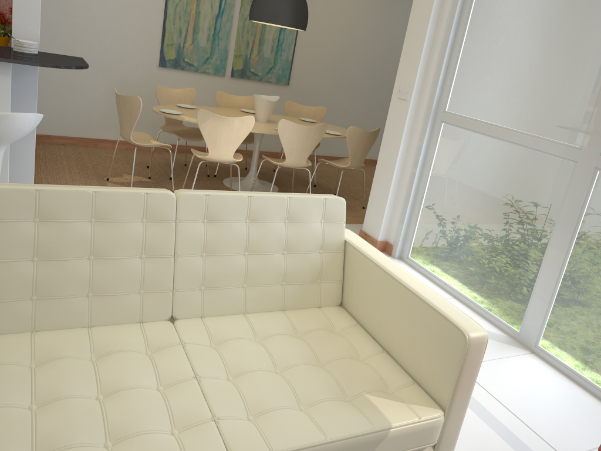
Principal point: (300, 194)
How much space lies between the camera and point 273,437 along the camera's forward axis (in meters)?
1.53

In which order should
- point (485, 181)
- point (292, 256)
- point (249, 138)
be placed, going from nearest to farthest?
1. point (292, 256)
2. point (485, 181)
3. point (249, 138)

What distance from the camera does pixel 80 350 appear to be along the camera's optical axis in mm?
1755

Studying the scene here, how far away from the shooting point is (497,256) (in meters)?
3.50

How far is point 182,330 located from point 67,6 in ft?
15.9

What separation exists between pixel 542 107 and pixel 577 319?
4.22 feet

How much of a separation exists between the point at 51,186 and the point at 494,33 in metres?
3.02

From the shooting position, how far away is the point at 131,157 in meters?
6.00

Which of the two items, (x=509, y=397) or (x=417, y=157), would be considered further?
(x=417, y=157)

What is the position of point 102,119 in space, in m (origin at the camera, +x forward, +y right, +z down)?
(6.09, -2.32, -0.88)

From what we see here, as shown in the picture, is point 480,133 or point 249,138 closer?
point 480,133

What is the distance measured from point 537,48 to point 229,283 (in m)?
2.48

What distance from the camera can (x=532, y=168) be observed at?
10.8 feet

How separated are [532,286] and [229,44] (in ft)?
15.2

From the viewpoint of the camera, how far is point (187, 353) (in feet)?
6.03

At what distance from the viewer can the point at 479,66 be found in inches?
145

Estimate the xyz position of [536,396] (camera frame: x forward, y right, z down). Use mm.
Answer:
(2772, 1257, 1073)

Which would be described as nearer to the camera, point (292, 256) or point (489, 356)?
point (292, 256)

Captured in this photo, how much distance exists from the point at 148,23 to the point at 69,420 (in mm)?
5336

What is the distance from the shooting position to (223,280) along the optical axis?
6.92 feet

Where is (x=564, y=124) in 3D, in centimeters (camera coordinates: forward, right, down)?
(309, 157, -42)

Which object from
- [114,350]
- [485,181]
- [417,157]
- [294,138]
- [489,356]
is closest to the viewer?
[114,350]

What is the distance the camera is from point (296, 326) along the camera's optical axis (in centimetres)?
216
